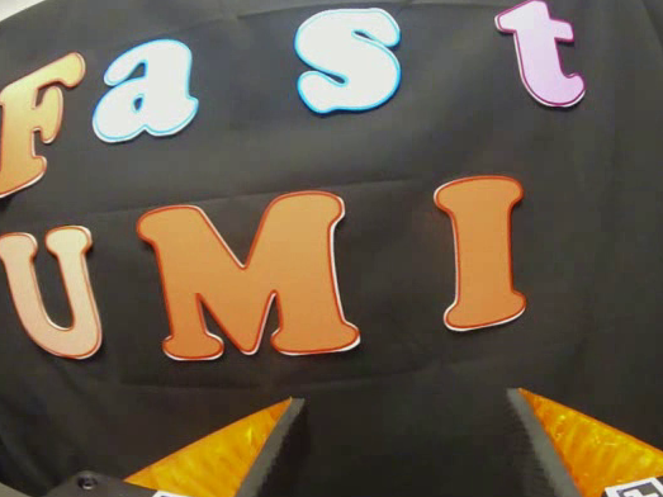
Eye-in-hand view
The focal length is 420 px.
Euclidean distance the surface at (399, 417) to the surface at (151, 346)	0.513 m
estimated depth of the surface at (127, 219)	0.741 m
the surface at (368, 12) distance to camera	0.703 m
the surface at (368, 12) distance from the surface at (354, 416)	0.914 m
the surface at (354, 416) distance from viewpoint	0.746 m
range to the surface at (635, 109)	0.679 m
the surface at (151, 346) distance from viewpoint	0.760 m
